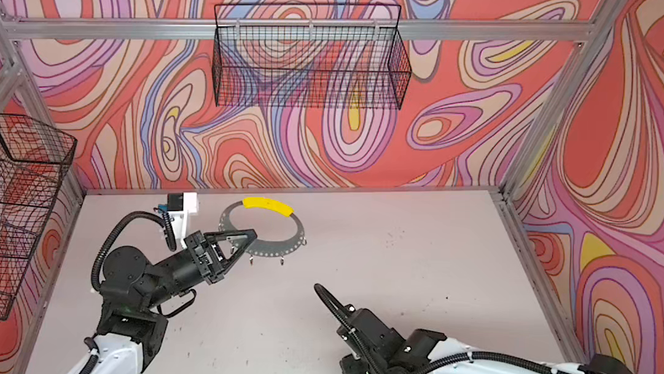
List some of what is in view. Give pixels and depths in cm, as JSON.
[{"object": "aluminium frame extrusion", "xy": [7, 86], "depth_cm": 89.8}]
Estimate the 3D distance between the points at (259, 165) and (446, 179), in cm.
53.4
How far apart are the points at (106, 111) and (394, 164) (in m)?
0.76
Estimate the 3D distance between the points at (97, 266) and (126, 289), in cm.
4.5
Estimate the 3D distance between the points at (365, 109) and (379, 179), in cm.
23.2
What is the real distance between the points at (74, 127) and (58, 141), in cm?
26.4
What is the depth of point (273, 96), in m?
1.08
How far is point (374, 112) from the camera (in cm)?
111.9
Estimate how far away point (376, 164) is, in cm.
122.9
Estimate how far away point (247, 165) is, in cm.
122.4
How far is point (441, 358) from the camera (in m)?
0.59
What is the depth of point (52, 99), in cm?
105.3
